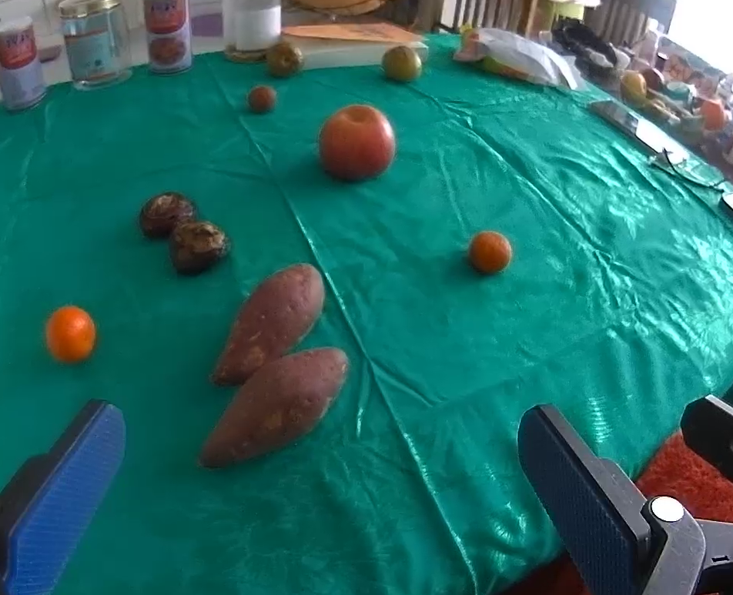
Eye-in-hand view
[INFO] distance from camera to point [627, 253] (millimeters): 384
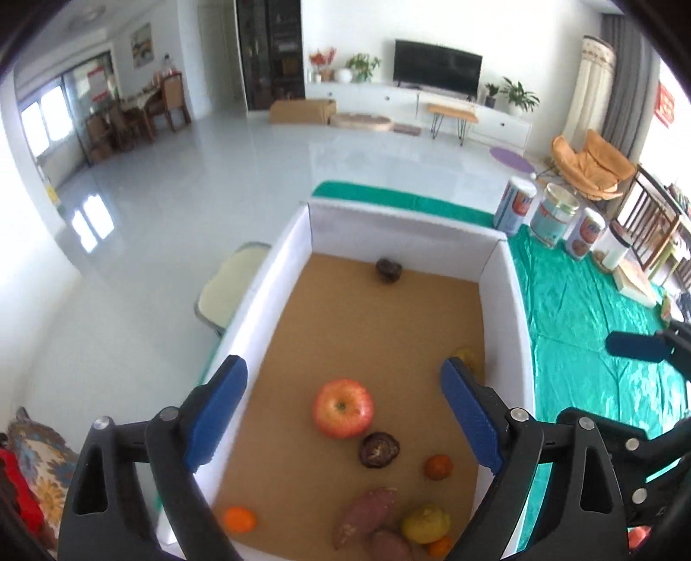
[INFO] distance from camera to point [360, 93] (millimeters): 2157
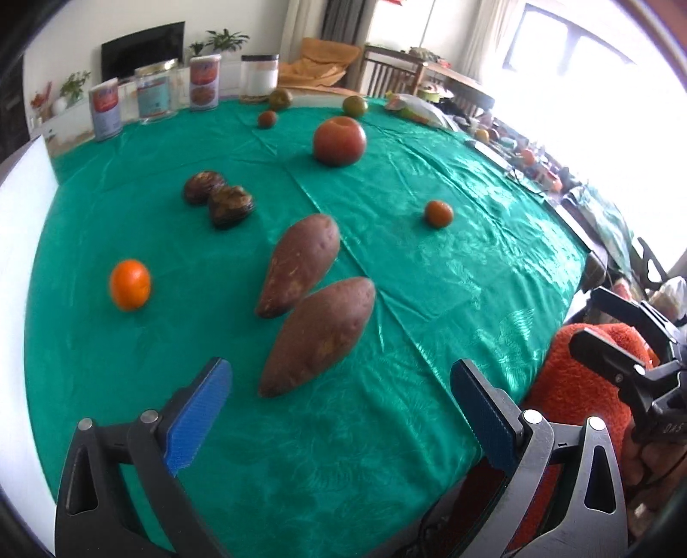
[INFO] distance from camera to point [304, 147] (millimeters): 332
